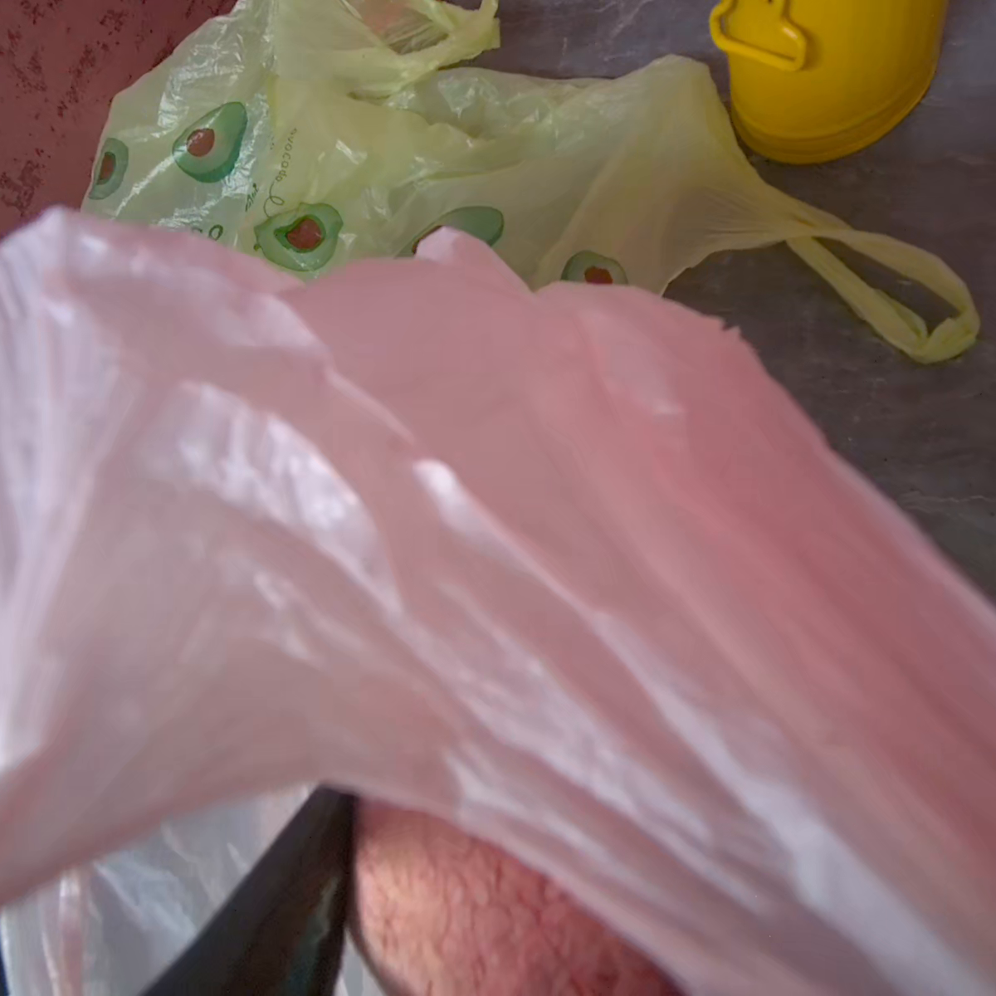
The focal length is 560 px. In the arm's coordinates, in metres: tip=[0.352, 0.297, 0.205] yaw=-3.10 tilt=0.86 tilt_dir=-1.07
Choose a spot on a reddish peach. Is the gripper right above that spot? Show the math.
Reddish peach: pixel (480, 914)
Where the gripper would land: (512, 806)
Offset right in the picture ≈ 0.006 m (measured in the arm's xy plane; from this camera angle, the point appears left of the landing spot)
Offset up in the picture ≈ -0.008 m
Picture right, in the arm's axes = (cos(yaw), sin(yaw)) = (cos(-3.10), sin(-3.10)) = (-0.999, -0.042)
Picture up, in the arm's axes = (-sin(yaw), cos(yaw)) = (0.042, -0.999)
Move = offset right · picture right + offset up · picture up = 0.006 · (-0.999, -0.042) + (-0.008) · (0.042, -0.999) = (-0.006, 0.008) m
Target = tip + move = (0.352, 0.297) + (-0.006, 0.008) = (0.346, 0.305) m
Distance to move = √((-0.006)² + 0.008²) = 0.010 m
Lined up (within 0.02 m)? 0.010 < 0.02, so yes
